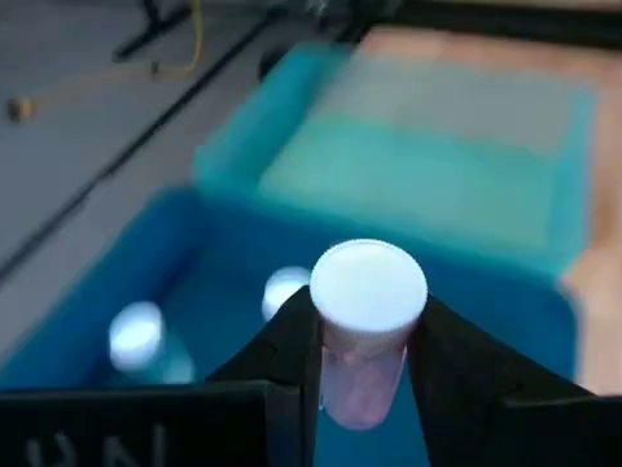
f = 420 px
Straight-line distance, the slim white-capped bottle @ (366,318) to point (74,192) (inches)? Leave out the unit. 78.8
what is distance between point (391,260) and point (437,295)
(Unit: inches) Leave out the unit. 6.3
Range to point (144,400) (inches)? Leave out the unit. 1.4
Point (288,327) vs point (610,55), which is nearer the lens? point (288,327)
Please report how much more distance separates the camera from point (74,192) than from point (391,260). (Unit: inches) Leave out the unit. 67.4
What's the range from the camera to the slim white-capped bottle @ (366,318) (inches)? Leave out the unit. 3.4
